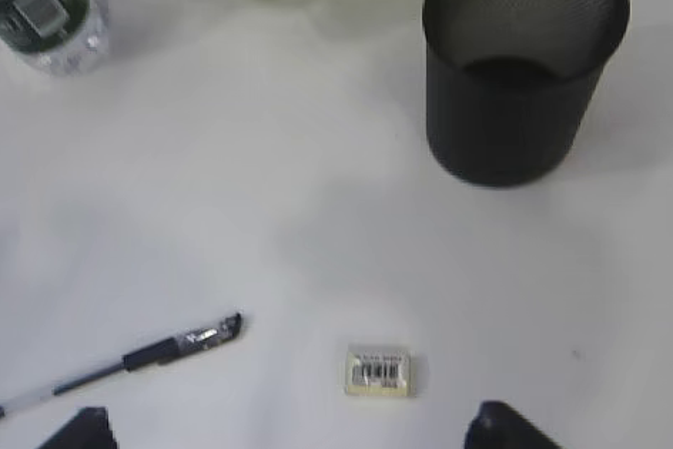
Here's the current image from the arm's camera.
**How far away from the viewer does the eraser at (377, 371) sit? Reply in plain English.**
Maybe 353 mm.

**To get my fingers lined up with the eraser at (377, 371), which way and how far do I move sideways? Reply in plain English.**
Roughly 49 mm right for the eraser at (377, 371).

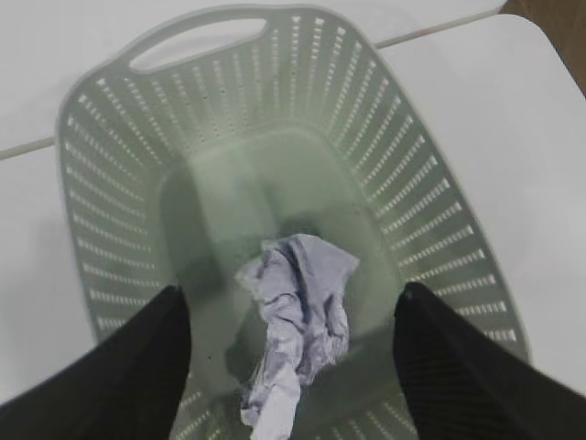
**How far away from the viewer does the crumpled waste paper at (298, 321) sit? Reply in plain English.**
Maybe 207 mm.

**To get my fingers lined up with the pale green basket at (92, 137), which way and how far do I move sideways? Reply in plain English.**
Roughly 92 mm left for the pale green basket at (92, 137).

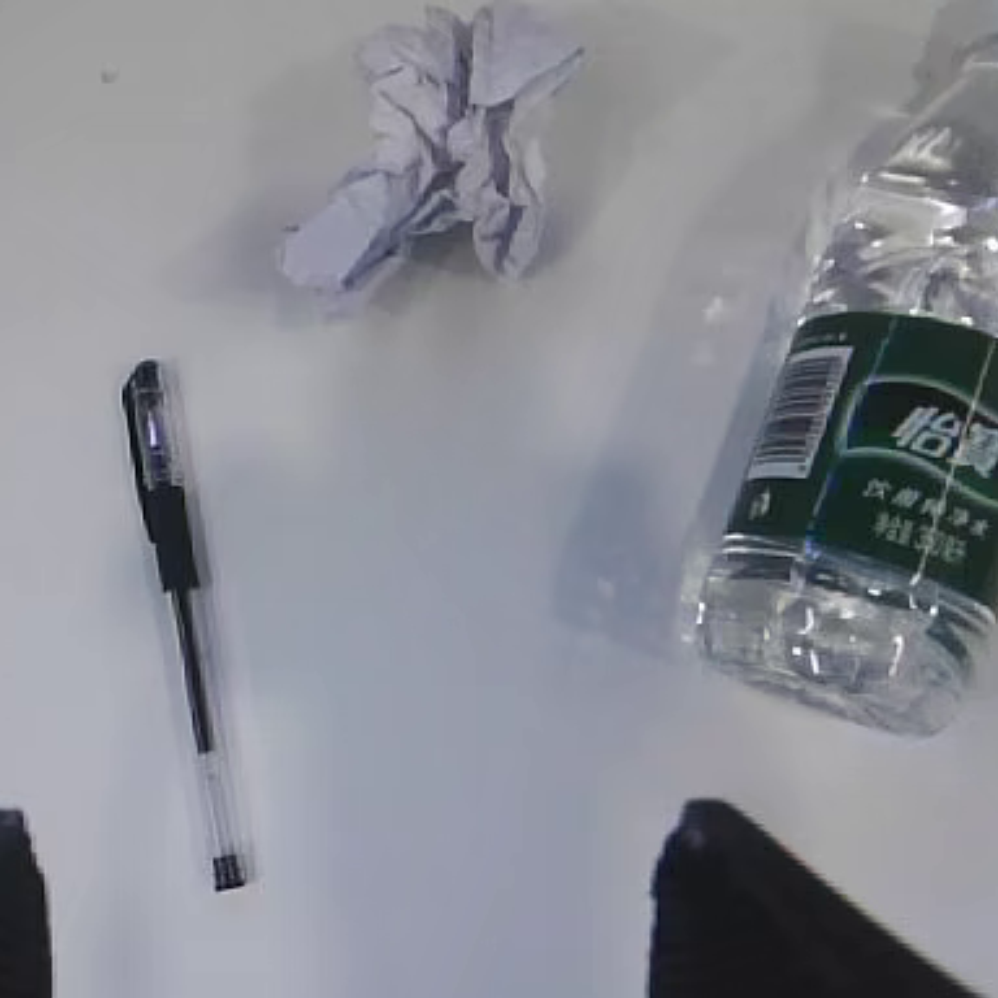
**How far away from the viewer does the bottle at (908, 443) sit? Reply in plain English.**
Maybe 269 mm.

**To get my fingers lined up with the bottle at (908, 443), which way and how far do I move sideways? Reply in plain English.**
Roughly 122 mm right for the bottle at (908, 443).

